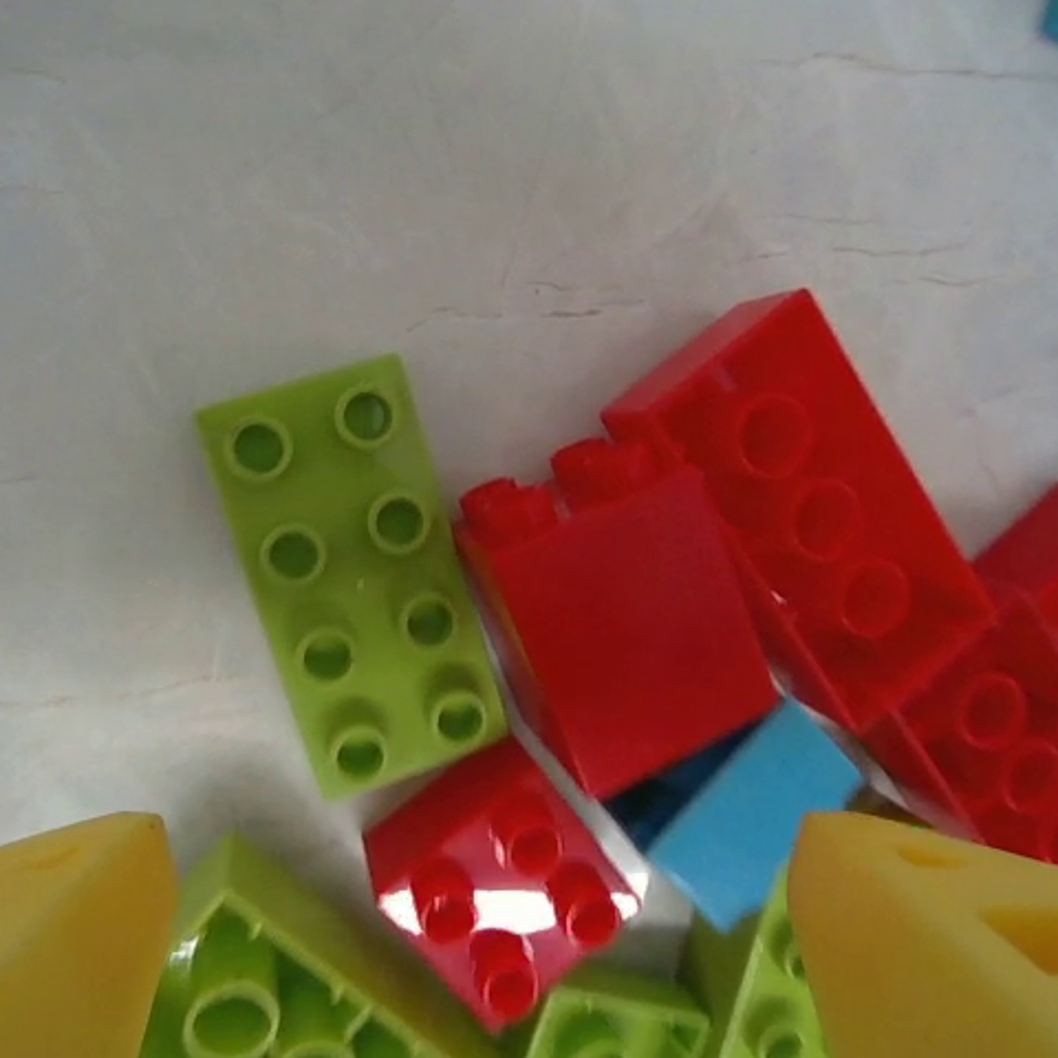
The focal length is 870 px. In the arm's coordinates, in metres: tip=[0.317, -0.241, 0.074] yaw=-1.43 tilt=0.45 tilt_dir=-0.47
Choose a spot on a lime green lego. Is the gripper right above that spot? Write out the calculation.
Lime green lego: at (322, 472)
Spot straight below the gripper: (405, 733)
Gap right in the image: about -0.012 m
Gap up in the image: about 0.041 m
Image right, in the arm's axes = (cos(yaw), sin(yaw)) = (cos(-1.43), sin(-1.43)) = (0.140, -0.990)
Image up, in the arm's axes = (-sin(yaw), cos(yaw)) = (0.990, 0.140)
Move = gap right * image right + gap up * image up = -0.012 * (0.140, -0.990) + 0.041 * (0.990, 0.140) = (0.039, 0.018) m
New position = tip + move = (0.317, -0.241) + (0.039, 0.018) = (0.356, -0.223) m
Length of the move = sqrt(0.039^2 + 0.018^2) = 0.043 m
Lined up (within 0.02 m)? 0.043 >= 0.02, so no
